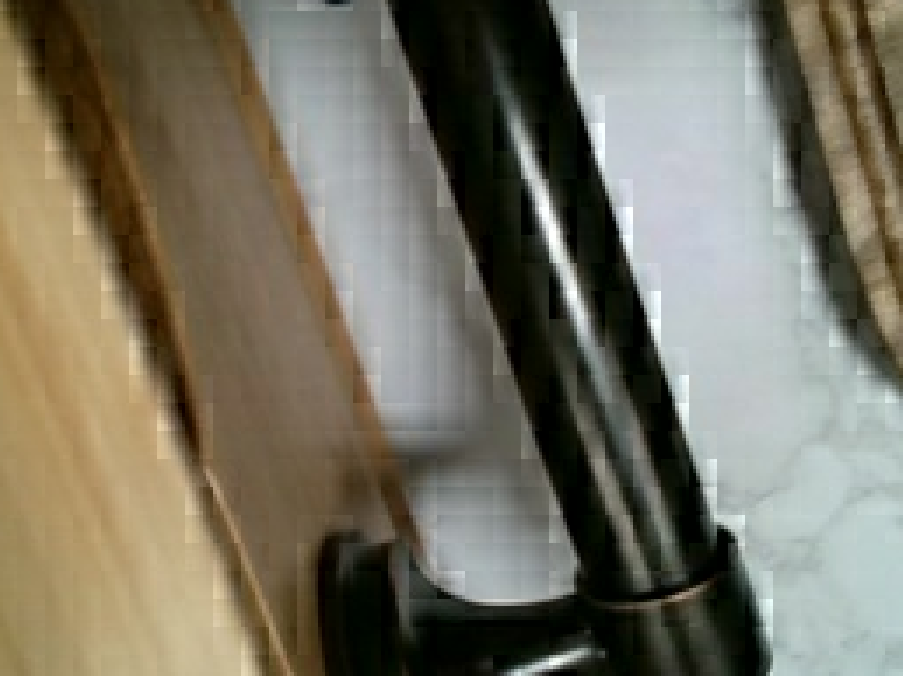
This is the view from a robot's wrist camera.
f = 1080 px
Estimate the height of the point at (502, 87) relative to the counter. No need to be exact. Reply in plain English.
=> The point at (502, 87) is 9 cm above the counter.
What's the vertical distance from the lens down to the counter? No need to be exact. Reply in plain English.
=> The camera is 24 cm above the counter.
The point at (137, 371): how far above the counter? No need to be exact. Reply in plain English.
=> Relative to the counter, the height of the point at (137, 371) is 13 cm.
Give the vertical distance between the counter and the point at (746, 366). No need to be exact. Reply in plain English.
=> Relative to the counter, the height of the point at (746, 366) is 0 cm.
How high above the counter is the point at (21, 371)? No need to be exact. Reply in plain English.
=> Relative to the counter, the height of the point at (21, 371) is 13 cm.
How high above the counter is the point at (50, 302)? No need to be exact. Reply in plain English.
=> Relative to the counter, the height of the point at (50, 302) is 13 cm.
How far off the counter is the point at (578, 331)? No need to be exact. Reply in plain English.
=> Relative to the counter, the height of the point at (578, 331) is 9 cm.
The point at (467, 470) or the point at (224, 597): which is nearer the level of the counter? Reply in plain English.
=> The one that's lower is the point at (467, 470).
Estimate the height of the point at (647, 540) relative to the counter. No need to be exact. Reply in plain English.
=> Relative to the counter, the height of the point at (647, 540) is 9 cm.
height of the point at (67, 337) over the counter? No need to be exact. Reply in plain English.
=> Measured up from the counter, the point at (67, 337) is at 13 cm.
